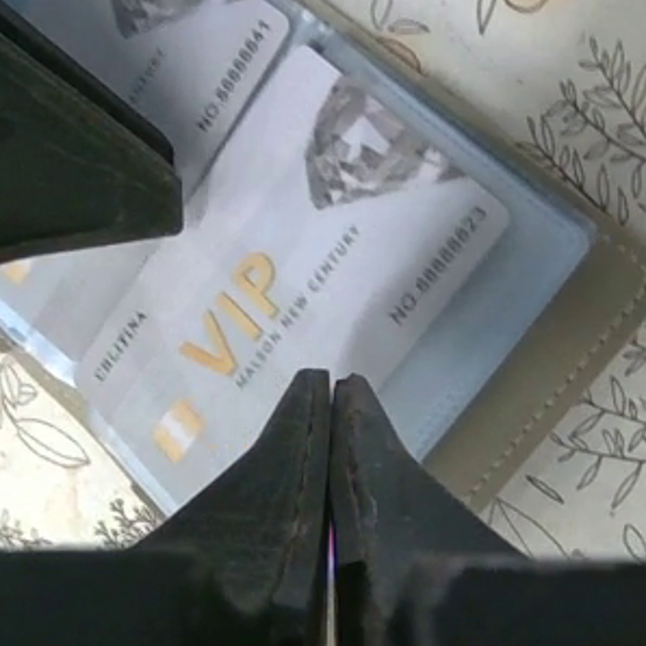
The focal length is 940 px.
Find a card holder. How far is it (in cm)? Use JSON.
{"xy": [493, 291], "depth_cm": 16.7}
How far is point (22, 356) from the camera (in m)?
0.211
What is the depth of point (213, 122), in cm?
18.3
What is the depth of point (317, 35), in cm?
18.2
